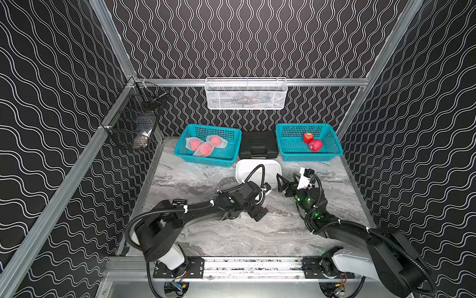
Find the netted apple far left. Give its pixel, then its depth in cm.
(192, 142), 109.9 cm
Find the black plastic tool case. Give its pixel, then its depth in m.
(254, 145), 1.114 m
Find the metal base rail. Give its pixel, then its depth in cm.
(310, 273), 74.5 cm
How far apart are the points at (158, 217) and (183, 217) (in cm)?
7.8
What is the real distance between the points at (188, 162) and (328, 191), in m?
0.80
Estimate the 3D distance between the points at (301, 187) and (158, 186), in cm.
74.2
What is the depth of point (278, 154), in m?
1.10
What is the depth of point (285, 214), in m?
0.91
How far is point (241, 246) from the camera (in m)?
0.82
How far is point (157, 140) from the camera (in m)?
1.25
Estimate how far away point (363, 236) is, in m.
0.49
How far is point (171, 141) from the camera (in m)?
1.22
